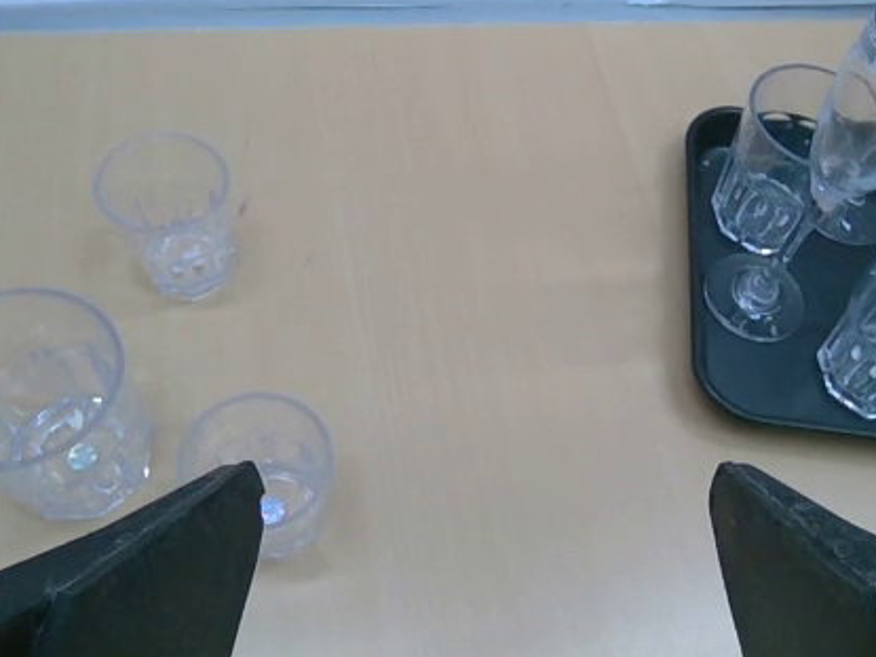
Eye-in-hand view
<question>In a vertically flipped version of this photo, is the small tumbler at 163,184 on the right or left?
Options: right | left</question>
<answer>left</answer>
<question>Pushing it away from the image centre, which direction does the small tumbler at 163,184 go: right or left?
Options: left | right</question>
<answer>left</answer>
